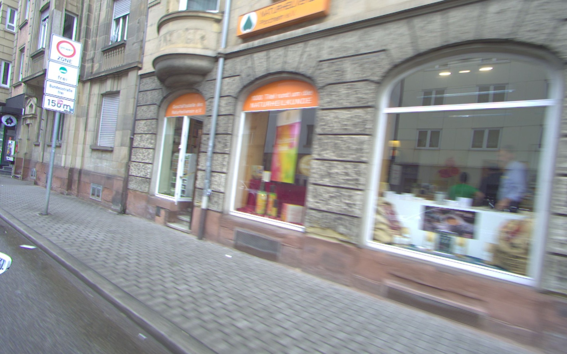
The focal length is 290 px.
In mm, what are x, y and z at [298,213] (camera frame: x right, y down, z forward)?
(248, 501, 5287)

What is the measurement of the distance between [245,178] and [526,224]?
4813 millimetres

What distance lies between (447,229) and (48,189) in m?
14.0

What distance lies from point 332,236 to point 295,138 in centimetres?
193

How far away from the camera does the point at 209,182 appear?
20.0 ft

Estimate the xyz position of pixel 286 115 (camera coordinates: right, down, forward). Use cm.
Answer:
(2, -133, 579)

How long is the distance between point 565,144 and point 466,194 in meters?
2.44

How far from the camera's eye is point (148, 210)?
7548 mm

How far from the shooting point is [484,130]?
739cm

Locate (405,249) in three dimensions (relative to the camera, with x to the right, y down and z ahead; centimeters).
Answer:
(174, 90, 420)

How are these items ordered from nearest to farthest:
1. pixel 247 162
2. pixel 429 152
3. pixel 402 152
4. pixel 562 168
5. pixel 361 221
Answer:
pixel 562 168 < pixel 361 221 < pixel 247 162 < pixel 429 152 < pixel 402 152

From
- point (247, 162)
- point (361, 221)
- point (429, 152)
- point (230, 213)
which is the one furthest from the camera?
point (429, 152)

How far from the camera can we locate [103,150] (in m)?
9.30

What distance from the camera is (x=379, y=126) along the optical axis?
4.20 meters

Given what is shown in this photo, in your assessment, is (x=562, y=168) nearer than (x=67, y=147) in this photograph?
Yes

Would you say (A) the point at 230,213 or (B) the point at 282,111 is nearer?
(B) the point at 282,111

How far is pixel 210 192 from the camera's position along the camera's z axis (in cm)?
611

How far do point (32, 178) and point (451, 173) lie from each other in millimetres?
17640

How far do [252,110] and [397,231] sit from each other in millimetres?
3489

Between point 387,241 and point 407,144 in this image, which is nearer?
point 387,241

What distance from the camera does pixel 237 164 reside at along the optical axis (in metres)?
6.03

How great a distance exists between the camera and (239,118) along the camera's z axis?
5994 mm

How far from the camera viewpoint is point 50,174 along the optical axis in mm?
11668
